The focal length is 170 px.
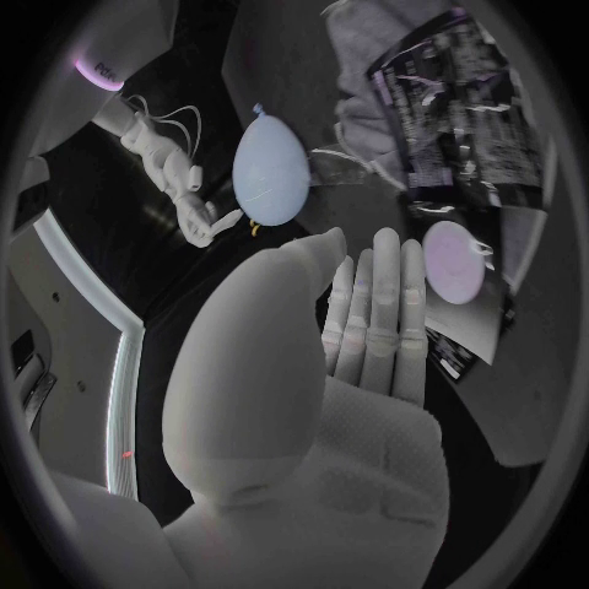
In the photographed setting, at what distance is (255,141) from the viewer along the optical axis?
0.865ft

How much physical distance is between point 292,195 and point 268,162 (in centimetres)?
7.4

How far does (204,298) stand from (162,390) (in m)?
0.618

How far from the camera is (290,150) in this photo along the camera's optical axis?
0.280m

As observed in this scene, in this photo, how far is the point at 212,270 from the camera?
1247 mm

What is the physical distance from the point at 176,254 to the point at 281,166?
136.0 cm

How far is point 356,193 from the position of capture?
0.926 feet

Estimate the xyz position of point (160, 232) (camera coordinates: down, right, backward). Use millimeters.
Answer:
(-403, -1082, -1014)

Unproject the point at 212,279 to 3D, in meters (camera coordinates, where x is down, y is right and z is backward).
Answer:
(-0.105, -0.651, -1.193)

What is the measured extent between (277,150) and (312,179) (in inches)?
3.63

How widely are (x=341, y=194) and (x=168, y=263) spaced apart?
4.882ft

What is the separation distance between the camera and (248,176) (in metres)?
0.291

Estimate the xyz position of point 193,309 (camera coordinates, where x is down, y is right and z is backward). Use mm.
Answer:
(84, -779, -1107)

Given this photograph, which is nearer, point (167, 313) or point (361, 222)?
point (361, 222)

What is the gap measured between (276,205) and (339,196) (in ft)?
0.444

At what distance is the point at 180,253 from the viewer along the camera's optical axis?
1.214 metres

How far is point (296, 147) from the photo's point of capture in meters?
0.286

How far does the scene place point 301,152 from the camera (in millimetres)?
296

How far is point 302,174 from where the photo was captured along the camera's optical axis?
30.8 centimetres
